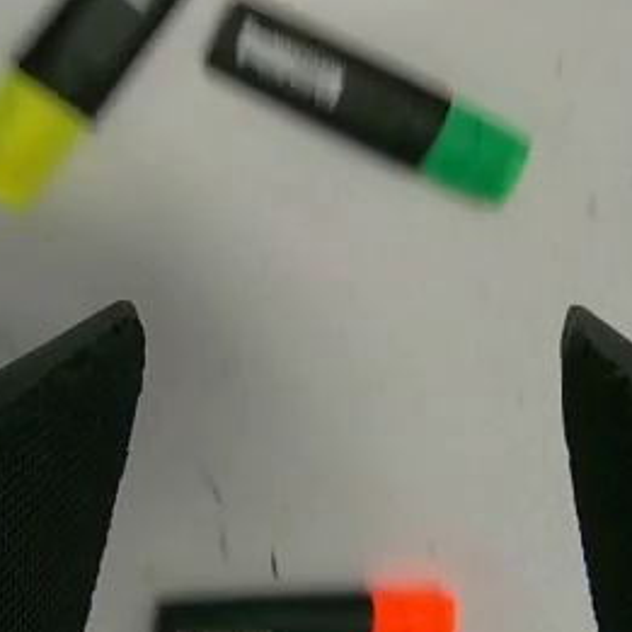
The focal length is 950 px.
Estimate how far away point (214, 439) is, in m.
0.31
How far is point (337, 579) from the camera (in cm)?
33.9
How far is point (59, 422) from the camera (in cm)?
11.3
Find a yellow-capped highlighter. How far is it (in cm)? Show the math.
Position in the image: (61, 83)
Opposite edges: (58, 9), (131, 64)
Span in the image = √((131 − 58)² + (64 − 9)²) = 91 px
Physical span ≈ 2.4 cm
Distance = focal length × physical span / span in the image = 950 × 2.4 / 91 = 25.1 cm
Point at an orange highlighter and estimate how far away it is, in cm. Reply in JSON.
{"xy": [374, 625], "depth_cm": 33.4}
